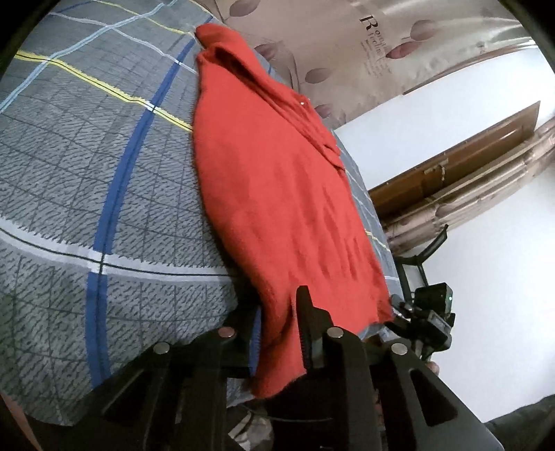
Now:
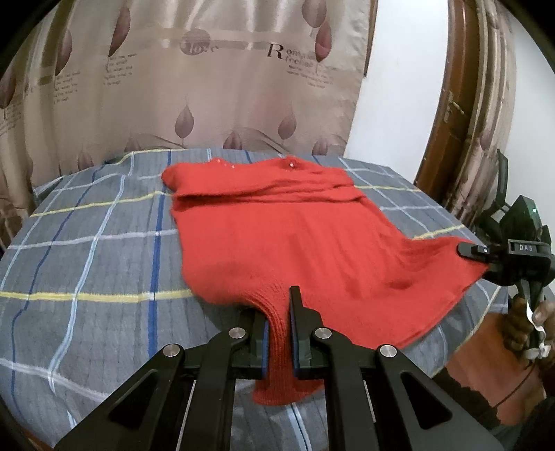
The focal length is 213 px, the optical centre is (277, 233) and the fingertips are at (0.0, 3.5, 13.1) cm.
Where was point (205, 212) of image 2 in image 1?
[232, 79]
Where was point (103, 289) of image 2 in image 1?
[89, 69]
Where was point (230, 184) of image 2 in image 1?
[263, 75]
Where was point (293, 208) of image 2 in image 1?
[296, 135]
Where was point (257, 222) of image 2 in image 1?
[272, 122]
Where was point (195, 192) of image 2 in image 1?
[240, 56]
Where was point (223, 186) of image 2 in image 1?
[259, 72]
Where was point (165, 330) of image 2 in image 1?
[153, 153]
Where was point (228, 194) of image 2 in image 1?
[259, 82]
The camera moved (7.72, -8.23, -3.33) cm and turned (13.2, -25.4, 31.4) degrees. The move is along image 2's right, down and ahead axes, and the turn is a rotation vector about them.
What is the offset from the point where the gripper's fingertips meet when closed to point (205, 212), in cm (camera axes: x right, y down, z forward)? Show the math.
In image 1: (232, 79)
Lens distortion: too large to triangulate
Estimated depth: about 31.4 cm
Right of the camera: about -11.0 cm
Down from the camera: about -3.3 cm
Offset = (right, down, depth) - fingertips = (-11.0, -3.3, 31.4) - (0.0, 3.5, 13.1) = (-11.0, -6.8, 18.3) cm
Between the fingers? no
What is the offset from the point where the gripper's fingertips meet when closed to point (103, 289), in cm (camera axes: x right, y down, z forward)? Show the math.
In image 1: (89, 69)
Lens distortion: too large to triangulate
Estimated depth: about 18.1 cm
Right of the camera: about -20.4 cm
Down from the camera: about 6.5 cm
Offset = (right, down, depth) - fingertips = (-20.4, 6.5, 18.1) - (0.0, 3.5, 13.1) = (-20.4, 3.0, 5.0) cm
Between the fingers? no
